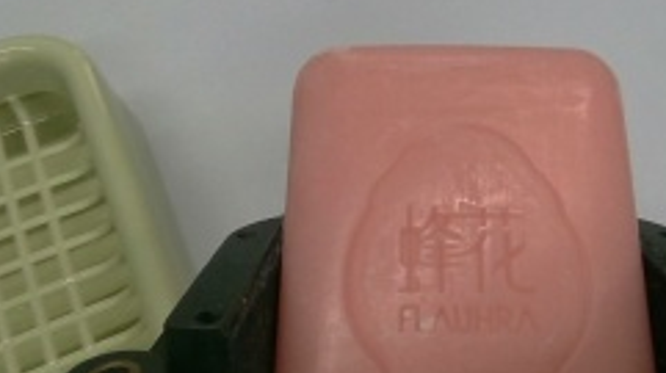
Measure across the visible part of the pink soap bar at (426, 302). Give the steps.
Actual span ≈ 4.9 cm
Endpoints: (283, 302), (645, 302)
Span in the image = 645 - 283 = 362 px
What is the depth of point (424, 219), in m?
0.081
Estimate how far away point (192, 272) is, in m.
0.164
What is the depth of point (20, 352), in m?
0.141
